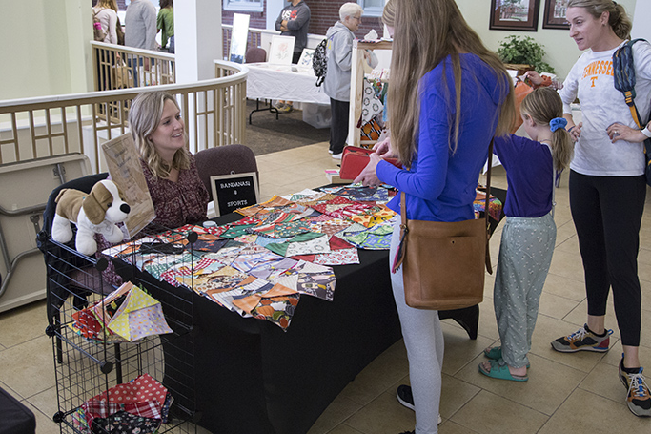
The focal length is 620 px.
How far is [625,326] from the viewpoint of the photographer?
2.70 meters

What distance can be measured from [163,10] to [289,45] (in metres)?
1.97

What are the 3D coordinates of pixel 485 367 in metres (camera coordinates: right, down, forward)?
(0.74, 0.70, 2.88)

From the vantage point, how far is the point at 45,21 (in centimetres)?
623

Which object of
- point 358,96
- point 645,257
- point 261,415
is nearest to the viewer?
point 261,415

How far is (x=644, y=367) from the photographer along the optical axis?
9.83 feet

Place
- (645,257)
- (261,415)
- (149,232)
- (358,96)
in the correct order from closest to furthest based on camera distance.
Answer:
(261,415), (149,232), (645,257), (358,96)

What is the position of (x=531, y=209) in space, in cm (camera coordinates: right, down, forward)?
(85, -3, 257)

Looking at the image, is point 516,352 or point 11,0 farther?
point 11,0

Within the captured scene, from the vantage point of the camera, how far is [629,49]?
255cm

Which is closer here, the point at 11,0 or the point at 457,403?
the point at 457,403

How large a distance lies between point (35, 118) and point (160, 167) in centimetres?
412

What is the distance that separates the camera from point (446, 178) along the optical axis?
1.84m

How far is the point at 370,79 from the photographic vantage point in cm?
535

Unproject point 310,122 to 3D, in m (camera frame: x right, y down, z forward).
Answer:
(-0.22, -1.34, 8.69)

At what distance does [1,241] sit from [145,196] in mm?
1668

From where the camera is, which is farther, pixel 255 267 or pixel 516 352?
pixel 516 352

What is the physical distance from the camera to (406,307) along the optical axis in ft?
6.64

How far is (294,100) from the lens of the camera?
25.2 ft

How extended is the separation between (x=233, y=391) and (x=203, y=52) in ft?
12.5

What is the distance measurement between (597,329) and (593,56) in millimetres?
1323

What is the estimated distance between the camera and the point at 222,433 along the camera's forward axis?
2237mm

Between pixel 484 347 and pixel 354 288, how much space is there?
123 centimetres
